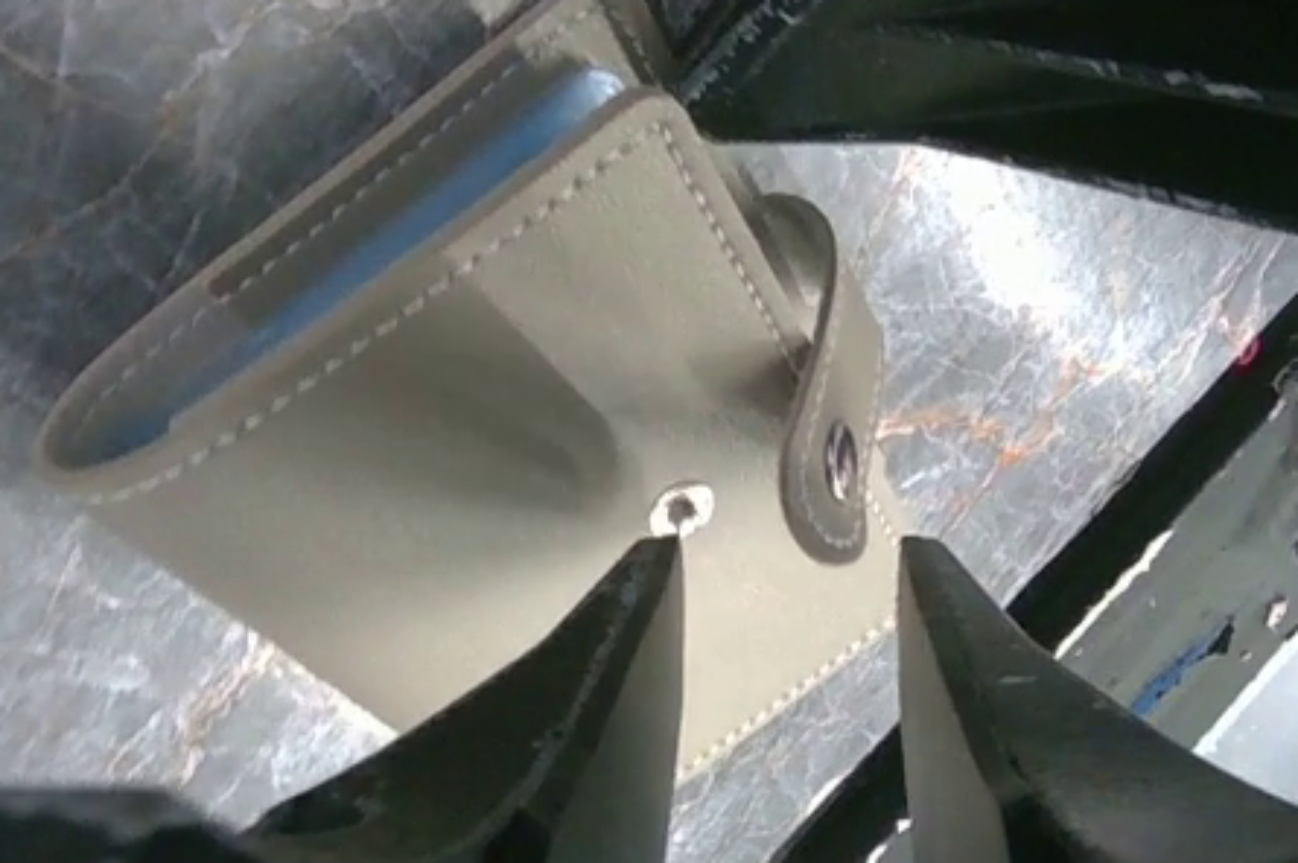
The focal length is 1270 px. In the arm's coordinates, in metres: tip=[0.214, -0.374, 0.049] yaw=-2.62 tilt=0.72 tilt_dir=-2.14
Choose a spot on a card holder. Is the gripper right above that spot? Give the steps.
Card holder: at (523, 357)
Where the gripper would land: (788, 560)
Offset right in the image ≈ -0.022 m
Offset up in the image ≈ 0.028 m
Image right, in the arm's axes = (cos(yaw), sin(yaw)) = (cos(-2.62), sin(-2.62)) = (-0.867, -0.498)
Image up, in the arm's axes = (-sin(yaw), cos(yaw)) = (0.498, -0.867)
Move = offset right · image right + offset up · image up = -0.022 · (-0.867, -0.498) + 0.028 · (0.498, -0.867) = (0.033, -0.013) m
Goal = tip + move = (0.214, -0.374) + (0.033, -0.013) = (0.247, -0.387) m
Length of the move = √(0.033² + (-0.013)²) = 0.035 m
Lined up (within 0.02 m)? 0.035 ≥ 0.02, so no
